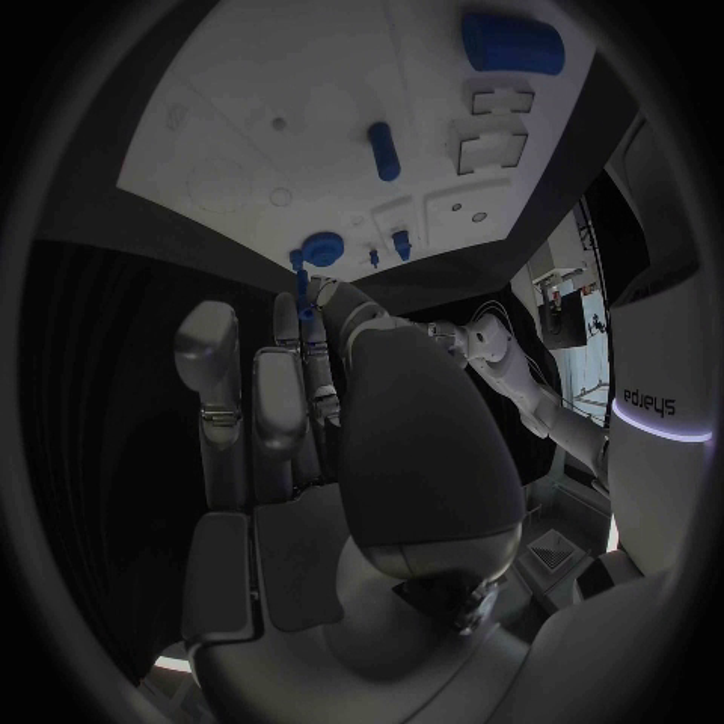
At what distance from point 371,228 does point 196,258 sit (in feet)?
0.810

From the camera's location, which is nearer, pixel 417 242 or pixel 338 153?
pixel 338 153

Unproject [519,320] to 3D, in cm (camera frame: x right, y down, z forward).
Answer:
(123.2, -24.9, 124.0)

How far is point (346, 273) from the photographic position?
37.8cm

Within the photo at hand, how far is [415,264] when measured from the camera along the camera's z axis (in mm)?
394

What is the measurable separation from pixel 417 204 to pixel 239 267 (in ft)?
0.879

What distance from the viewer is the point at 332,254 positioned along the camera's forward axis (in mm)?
266

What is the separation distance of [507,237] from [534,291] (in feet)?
5.403

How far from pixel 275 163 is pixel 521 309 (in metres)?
1.764

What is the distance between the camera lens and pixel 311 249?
254 mm

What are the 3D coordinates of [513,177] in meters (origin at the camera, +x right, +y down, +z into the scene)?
(0.183, -0.173, 0.157)

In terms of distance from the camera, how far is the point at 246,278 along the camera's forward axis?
30.8cm

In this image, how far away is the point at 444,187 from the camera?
0.627 ft

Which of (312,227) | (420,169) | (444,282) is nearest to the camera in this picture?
(420,169)

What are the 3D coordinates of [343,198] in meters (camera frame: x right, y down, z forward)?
(-0.015, -0.140, 0.191)

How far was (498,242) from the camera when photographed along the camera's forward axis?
0.317 meters

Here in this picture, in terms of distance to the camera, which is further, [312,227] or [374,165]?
[312,227]

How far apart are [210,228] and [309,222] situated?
120 mm

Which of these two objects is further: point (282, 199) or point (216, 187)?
point (282, 199)

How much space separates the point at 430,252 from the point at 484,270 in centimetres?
23.7

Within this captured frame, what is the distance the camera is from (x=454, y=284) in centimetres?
54.9

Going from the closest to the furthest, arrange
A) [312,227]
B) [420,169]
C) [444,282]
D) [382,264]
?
[420,169], [312,227], [382,264], [444,282]

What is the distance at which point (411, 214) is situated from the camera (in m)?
0.233
